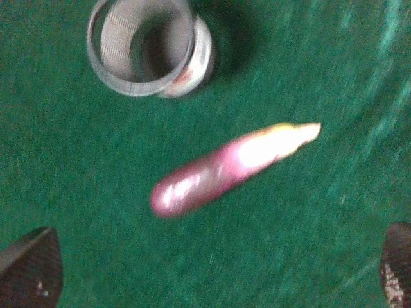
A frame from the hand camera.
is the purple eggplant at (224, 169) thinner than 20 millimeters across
No
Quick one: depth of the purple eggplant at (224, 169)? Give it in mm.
351 millimeters
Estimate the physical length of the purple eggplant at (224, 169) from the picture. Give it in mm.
170 millimeters
